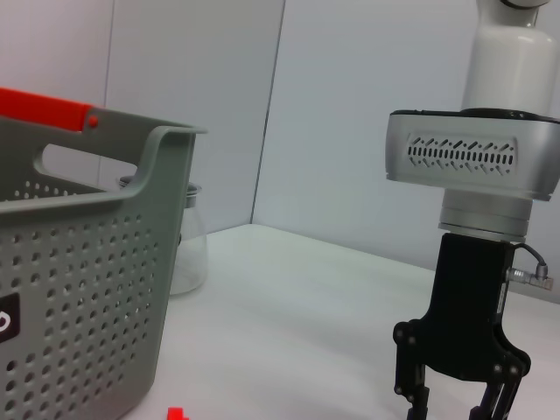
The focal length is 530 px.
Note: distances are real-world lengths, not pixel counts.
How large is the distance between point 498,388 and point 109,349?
0.23 m

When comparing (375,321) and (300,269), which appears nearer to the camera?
(375,321)

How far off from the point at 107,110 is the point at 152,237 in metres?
0.14

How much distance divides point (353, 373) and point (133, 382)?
0.676 feet

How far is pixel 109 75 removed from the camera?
612 millimetres

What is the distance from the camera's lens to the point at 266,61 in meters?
0.93

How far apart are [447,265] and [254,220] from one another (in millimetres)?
681

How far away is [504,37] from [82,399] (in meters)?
0.33

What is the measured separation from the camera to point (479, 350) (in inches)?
12.68

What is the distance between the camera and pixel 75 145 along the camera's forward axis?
431 mm

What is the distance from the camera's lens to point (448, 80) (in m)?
0.85

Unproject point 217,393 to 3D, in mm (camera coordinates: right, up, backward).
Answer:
(-43, -136, -406)

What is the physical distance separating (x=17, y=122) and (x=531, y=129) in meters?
0.39

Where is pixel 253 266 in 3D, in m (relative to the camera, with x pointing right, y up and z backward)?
(-0.029, -0.073, -0.732)

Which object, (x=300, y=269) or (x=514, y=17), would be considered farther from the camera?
(x=300, y=269)

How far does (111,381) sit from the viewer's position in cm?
32.3

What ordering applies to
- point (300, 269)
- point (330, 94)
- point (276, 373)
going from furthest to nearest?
point (330, 94)
point (300, 269)
point (276, 373)

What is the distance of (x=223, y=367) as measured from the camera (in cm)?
44.7

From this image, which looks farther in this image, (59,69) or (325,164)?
(325,164)

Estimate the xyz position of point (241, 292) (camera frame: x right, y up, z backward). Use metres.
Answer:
(-0.039, -0.093, -0.625)

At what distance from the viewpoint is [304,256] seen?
824 millimetres

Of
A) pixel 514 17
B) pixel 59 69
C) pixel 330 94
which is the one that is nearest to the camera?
pixel 514 17

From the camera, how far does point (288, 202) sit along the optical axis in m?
0.97
